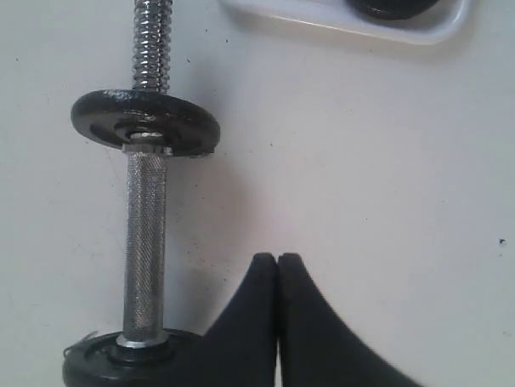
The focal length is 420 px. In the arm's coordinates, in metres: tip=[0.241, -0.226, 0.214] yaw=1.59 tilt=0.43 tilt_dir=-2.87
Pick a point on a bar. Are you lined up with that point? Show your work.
Bar: pixel (145, 233)
Spot straight below the gripper: (301, 229)
Offset right in the image ≈ -0.095 m
Offset up in the image ≈ 0.002 m
Image right, in the arm's axes = (cos(yaw), sin(yaw)) = (cos(1.59), sin(1.59)) = (-0.019, 1.000)
Image up, in the arm's axes = (-sin(yaw), cos(yaw)) = (-1.000, -0.019)
Move = offset right · image right + offset up · image up = -0.095 · (-0.019, 1.000) + 0.002 · (-1.000, -0.019) = (0.000, -0.095) m
Target = tip + move = (0.241, -0.226) + (0.000, -0.095) = (0.241, -0.321) m
Length of the move = √(0.000² + (-0.095)²) = 0.095 m
Lined up (within 0.02 m)? 0.095 ≥ 0.02, so no
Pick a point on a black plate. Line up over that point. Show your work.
Black plate: pixel (391, 0)
Spot straight below the gripper: (301, 229)
Offset right in the image ≈ 0.064 m
Offset up in the image ≈ 0.165 m
Image right, in the arm's axes = (cos(yaw), sin(yaw)) = (cos(1.59), sin(1.59)) = (-0.019, 1.000)
Image up, in the arm's axes = (-sin(yaw), cos(yaw)) = (-1.000, -0.019)
Move = offset right · image right + offset up · image up = 0.064 · (-0.019, 1.000) + 0.165 · (-1.000, -0.019) = (-0.166, 0.061) m
Target = tip + move = (0.241, -0.226) + (-0.166, 0.061) = (0.075, -0.165) m
Length of the move = √((-0.166)² + 0.061²) = 0.177 m
Already lined up (within 0.02 m)? 0.177 ≥ 0.02, so no
